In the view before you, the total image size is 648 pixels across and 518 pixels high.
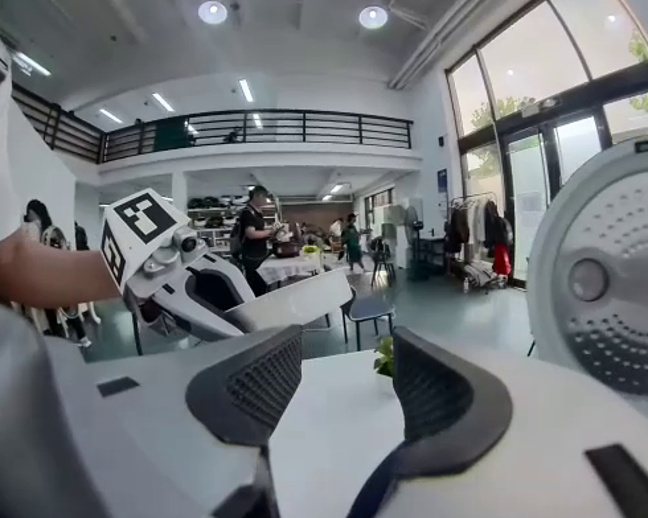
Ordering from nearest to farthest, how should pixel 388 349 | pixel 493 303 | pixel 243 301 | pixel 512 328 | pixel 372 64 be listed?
pixel 243 301 < pixel 388 349 < pixel 512 328 < pixel 493 303 < pixel 372 64

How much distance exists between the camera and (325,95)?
3.65m

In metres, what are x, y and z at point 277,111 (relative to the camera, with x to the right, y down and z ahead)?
(-1.088, -3.095, 3.575)

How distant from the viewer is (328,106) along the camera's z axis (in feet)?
12.11

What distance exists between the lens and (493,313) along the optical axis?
1.89 metres

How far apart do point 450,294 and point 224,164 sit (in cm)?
469.7

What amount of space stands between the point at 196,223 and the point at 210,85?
3.30m

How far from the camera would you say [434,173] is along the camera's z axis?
3.54 metres

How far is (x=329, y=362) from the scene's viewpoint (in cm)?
57.6

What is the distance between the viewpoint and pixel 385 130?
390.6cm

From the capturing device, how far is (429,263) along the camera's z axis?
383.3cm

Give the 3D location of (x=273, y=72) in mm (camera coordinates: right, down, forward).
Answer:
(-1296, -4146, 3353)

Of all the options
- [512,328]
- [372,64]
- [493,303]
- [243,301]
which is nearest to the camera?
[243,301]

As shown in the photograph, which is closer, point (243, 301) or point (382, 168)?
point (243, 301)

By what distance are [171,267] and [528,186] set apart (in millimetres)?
3582

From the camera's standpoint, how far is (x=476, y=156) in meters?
2.66

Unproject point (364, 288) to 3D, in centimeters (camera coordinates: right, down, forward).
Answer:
(69.3, 52.7, 344.5)

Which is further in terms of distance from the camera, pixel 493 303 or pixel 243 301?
pixel 493 303

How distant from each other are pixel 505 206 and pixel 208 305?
11.958 ft

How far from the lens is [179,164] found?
3479 millimetres

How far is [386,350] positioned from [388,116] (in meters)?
5.10

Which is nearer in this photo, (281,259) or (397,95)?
(281,259)

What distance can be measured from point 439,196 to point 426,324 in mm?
2757
